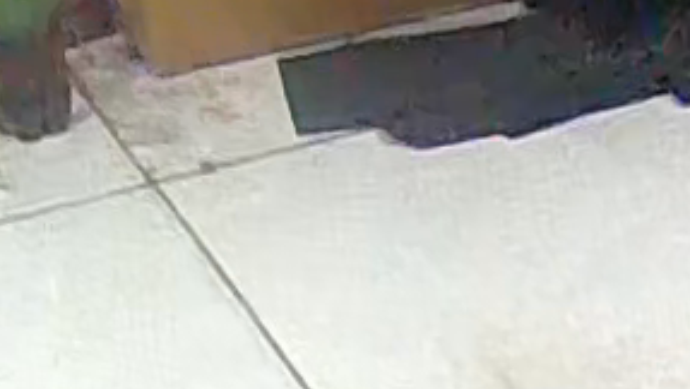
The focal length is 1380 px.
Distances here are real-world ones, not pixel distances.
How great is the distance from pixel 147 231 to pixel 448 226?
0.533 feet

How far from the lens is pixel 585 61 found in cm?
107.7

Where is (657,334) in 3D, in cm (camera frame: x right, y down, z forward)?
(14.9, 6.8, 68.4)

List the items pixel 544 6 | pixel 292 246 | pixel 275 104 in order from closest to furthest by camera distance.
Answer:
pixel 292 246 < pixel 275 104 < pixel 544 6

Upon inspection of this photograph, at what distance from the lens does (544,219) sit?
2.514 feet

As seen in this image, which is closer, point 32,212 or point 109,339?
point 109,339

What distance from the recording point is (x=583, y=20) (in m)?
1.041

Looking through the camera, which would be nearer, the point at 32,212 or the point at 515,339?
the point at 515,339

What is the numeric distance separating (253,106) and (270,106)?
11 millimetres

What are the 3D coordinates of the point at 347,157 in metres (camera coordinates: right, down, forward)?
(0.001, -0.022, 0.831)

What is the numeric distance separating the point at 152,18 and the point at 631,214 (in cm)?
52.3

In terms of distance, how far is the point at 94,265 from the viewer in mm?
728

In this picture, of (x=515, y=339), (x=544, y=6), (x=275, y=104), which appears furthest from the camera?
(x=544, y=6)

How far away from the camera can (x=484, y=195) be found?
0.790 metres

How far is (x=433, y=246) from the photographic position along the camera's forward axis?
0.734 metres

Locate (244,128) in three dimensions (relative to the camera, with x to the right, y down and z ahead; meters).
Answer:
(-0.064, -0.042, 0.878)

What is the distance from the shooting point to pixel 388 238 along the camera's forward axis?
0.738 meters

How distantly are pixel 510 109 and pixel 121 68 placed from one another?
0.959ft

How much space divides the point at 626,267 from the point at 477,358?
117 mm

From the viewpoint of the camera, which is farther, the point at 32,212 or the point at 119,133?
the point at 119,133

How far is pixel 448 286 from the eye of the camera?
0.701 metres

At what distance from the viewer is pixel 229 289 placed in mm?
707

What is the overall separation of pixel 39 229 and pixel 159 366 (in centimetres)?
12.7
